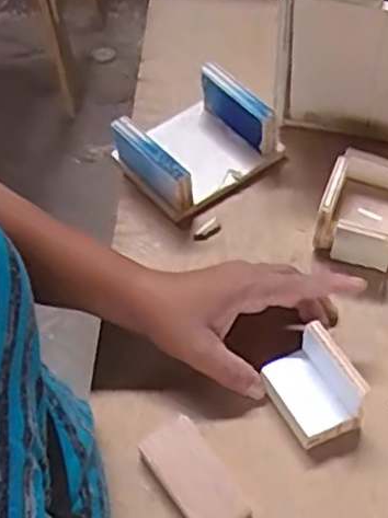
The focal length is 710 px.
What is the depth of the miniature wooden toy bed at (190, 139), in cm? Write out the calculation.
Opposite edges: (132, 183), (264, 102)
Physical span ~ 13.1 cm
Span in pixels = sqrt((264 - 132)**2 + (183 - 102)**2) = 155 px
Distance from the camera = focal length * physical span / span in pixels = 710 * 13.1 / 155 = 60.0 cm
